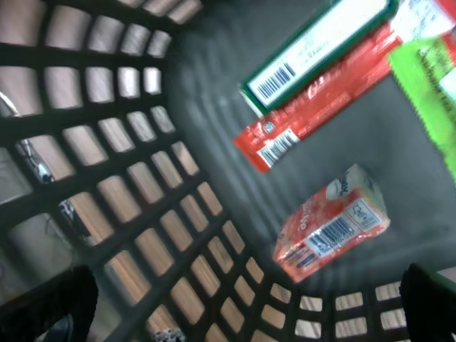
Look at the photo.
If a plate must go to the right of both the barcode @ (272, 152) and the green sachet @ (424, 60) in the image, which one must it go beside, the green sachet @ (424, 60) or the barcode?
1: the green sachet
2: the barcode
1: the green sachet
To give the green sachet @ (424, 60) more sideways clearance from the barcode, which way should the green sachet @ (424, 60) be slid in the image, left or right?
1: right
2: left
1: right
